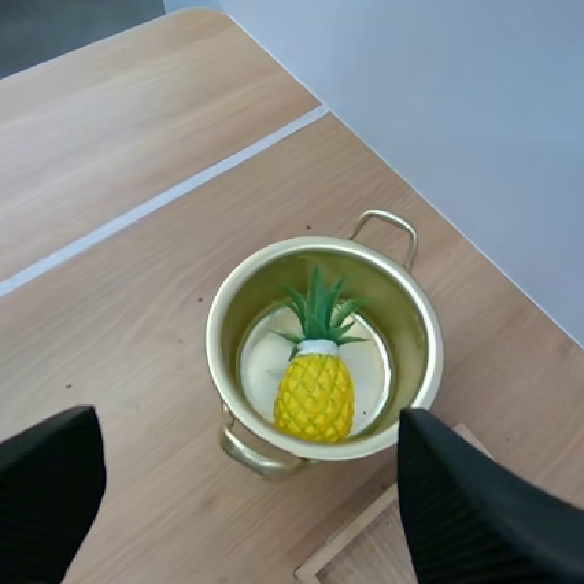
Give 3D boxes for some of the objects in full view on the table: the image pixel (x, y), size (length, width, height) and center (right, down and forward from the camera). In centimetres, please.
- gold metal pot: [402, 326]; [16.3, 16.2, 9.1]; [2.1, 4.3, 39.0] cm

